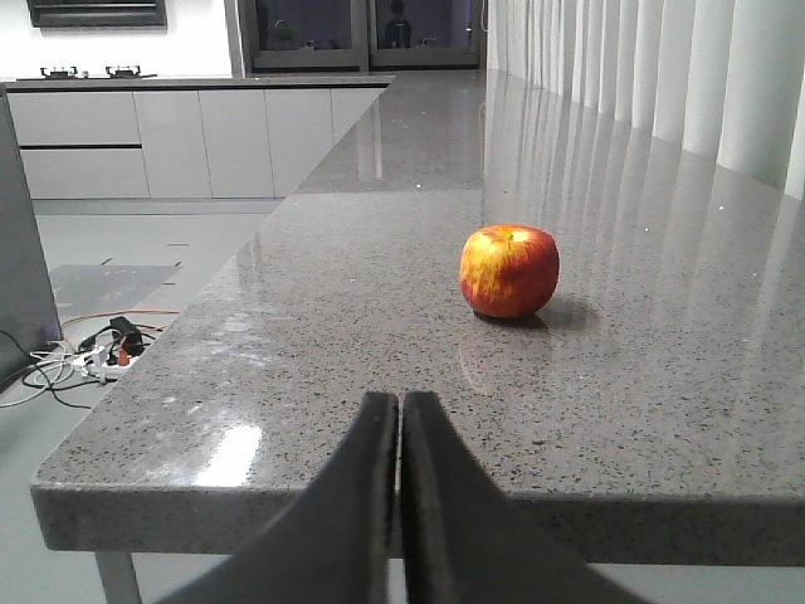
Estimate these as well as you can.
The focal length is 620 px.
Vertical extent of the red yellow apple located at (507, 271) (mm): 62
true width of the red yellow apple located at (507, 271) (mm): 70
